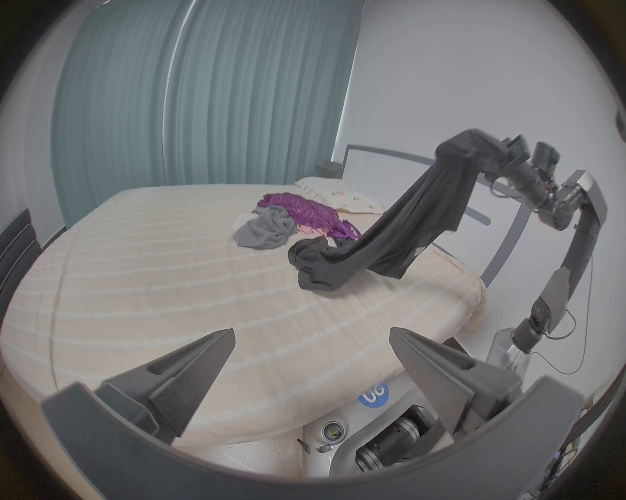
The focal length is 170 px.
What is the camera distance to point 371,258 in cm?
35.8

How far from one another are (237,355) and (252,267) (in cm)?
24.7

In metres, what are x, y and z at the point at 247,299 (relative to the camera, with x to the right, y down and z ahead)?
(-0.148, 0.114, 0.365)

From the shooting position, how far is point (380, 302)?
1.393ft

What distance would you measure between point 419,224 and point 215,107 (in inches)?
68.70

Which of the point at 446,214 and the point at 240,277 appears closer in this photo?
the point at 446,214

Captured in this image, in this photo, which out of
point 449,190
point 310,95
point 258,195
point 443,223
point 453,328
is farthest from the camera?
point 310,95

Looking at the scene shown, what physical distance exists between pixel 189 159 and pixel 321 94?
1412 millimetres

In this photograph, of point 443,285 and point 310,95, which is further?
point 310,95

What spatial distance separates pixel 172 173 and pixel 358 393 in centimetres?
193.8

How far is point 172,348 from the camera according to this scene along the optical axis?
8.95 inches

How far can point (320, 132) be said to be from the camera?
61.74 inches

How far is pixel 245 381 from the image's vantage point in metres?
0.222

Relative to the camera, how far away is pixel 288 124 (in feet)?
4.561

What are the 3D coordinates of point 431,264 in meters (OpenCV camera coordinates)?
(0.530, 0.063, 0.655)

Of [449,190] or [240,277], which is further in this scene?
[240,277]

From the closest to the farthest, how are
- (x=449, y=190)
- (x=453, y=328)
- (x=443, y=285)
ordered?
1. (x=449, y=190)
2. (x=453, y=328)
3. (x=443, y=285)

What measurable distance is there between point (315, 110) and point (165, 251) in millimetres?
1787

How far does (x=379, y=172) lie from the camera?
111.8 centimetres

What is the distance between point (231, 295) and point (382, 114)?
4.983 ft

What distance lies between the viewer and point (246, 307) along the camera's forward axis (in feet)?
1.139

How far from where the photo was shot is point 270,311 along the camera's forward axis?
1.159ft

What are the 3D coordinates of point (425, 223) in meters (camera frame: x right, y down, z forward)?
(0.229, -0.053, 0.302)
